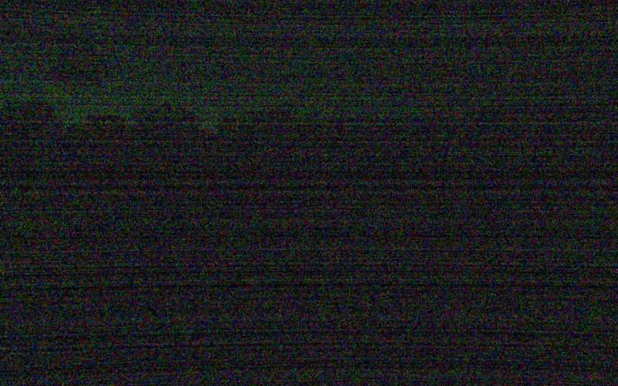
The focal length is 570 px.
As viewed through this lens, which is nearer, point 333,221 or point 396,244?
point 396,244

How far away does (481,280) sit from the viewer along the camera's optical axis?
813 cm

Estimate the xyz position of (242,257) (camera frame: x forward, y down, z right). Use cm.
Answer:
(1163, 122, -130)

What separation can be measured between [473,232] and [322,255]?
15.8ft

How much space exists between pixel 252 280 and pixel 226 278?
434mm

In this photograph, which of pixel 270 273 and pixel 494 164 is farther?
pixel 494 164

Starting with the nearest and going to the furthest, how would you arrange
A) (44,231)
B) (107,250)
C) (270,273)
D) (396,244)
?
(270,273) → (107,250) → (396,244) → (44,231)

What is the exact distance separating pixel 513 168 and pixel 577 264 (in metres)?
49.6

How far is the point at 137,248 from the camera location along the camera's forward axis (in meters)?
12.7

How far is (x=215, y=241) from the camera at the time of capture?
49.7 ft

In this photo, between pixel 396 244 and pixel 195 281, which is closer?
pixel 195 281

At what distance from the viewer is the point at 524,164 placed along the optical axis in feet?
180

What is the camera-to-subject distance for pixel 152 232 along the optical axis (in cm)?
1751

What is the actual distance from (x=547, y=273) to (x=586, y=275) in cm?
60

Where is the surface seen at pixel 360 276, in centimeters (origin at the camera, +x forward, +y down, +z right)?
(855, 121, 78)

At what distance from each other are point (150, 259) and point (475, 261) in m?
5.97

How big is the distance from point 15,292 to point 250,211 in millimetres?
15609

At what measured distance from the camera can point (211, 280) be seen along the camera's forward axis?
8204 millimetres

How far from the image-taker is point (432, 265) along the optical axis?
10357 mm

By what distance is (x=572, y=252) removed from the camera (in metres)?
11.7

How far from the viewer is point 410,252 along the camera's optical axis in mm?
11770

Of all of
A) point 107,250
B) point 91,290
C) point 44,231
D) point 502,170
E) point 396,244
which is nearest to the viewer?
point 91,290

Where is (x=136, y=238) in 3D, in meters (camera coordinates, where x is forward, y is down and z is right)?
(15.76, 1.16, -4.55)
